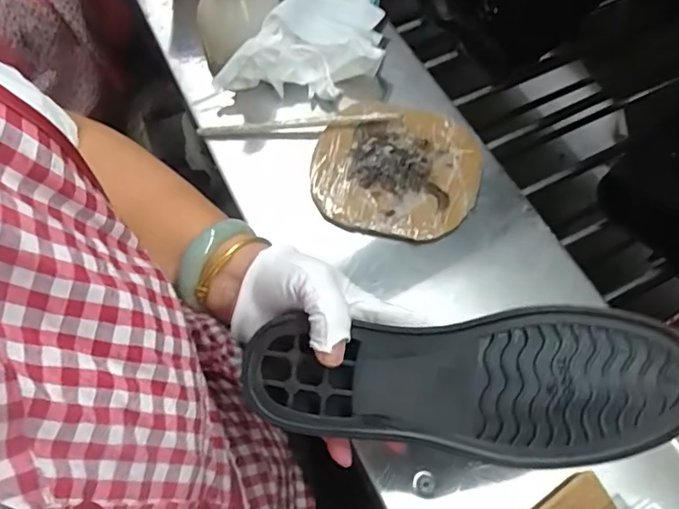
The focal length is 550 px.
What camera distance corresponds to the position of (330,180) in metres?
0.503

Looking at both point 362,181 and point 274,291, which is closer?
point 274,291

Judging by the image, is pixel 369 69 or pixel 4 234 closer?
pixel 4 234

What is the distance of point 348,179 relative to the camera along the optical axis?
0.505m

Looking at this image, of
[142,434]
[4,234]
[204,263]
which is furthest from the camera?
[204,263]

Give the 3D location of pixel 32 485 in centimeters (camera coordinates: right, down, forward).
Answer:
(-12.3, 9.3, 22.0)

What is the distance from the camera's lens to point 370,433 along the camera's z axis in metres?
0.308

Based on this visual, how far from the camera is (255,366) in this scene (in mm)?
319

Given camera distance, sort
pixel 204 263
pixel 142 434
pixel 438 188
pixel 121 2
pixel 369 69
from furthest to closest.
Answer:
pixel 121 2, pixel 369 69, pixel 438 188, pixel 204 263, pixel 142 434

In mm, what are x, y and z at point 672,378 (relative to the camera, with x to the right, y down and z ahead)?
(180, 67, 296)

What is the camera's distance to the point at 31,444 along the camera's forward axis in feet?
0.747

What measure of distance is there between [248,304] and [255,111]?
0.285 metres

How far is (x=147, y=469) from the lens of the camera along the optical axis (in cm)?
27.1

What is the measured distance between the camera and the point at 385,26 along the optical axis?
61.0 cm

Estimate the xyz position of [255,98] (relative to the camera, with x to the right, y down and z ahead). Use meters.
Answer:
(-0.086, -0.160, 0.561)

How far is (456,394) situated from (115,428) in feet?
0.592

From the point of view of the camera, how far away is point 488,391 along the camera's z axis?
31.0 cm

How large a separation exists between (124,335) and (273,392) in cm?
9.5

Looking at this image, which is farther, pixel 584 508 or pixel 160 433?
pixel 584 508

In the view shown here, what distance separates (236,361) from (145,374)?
12.61 inches

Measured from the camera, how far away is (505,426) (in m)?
0.310

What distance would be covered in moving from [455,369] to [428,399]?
2.3 cm

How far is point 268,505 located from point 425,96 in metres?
0.409
